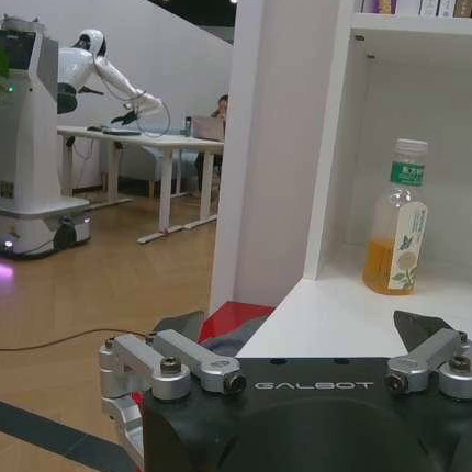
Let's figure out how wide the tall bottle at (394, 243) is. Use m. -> about 0.065 metres
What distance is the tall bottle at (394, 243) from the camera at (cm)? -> about 55.3 centimetres
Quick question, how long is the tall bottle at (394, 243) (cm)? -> about 20.1 centimetres
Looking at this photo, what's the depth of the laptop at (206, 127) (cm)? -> about 441.1 centimetres
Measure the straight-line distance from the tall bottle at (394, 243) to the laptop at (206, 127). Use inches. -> about 160.5 inches
